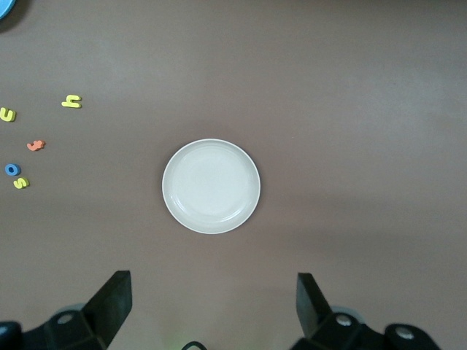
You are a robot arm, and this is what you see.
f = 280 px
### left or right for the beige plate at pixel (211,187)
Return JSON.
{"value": "left"}

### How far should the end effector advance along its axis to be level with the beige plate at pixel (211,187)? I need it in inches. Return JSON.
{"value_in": 17.0}

